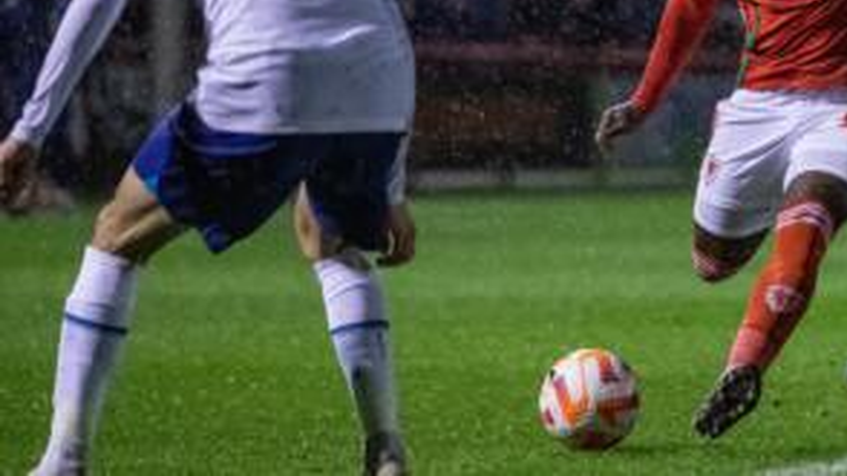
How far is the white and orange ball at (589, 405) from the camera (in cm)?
1718.7
